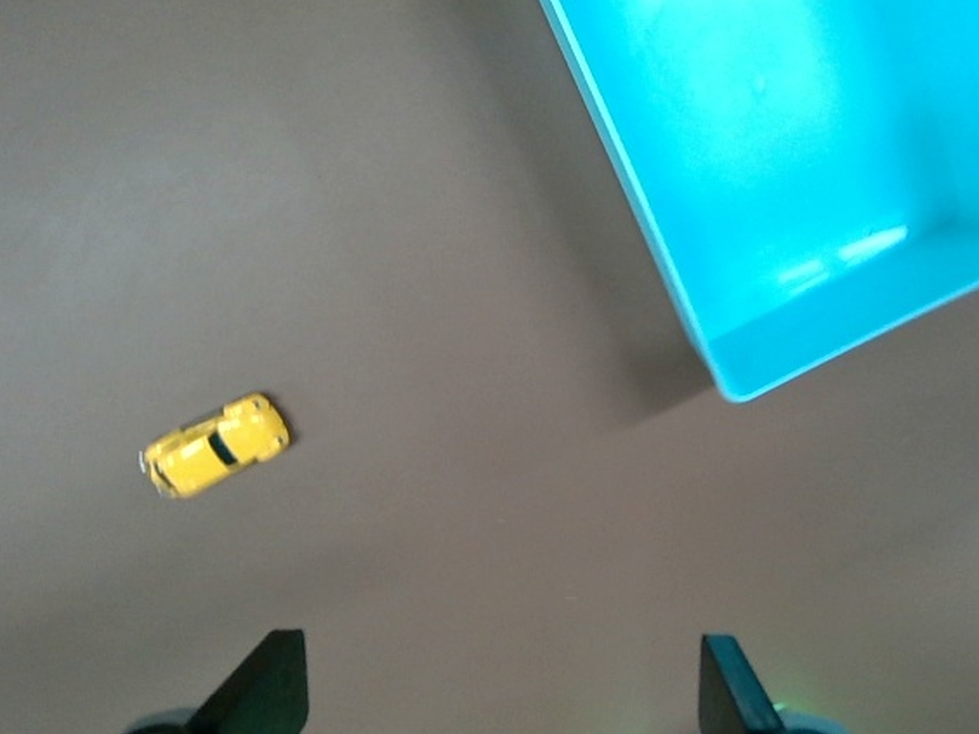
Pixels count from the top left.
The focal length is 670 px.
- What is the fingertip distance to the yellow beetle car at (209, 450)? A rough figure will do.
- About 402 millimeters.
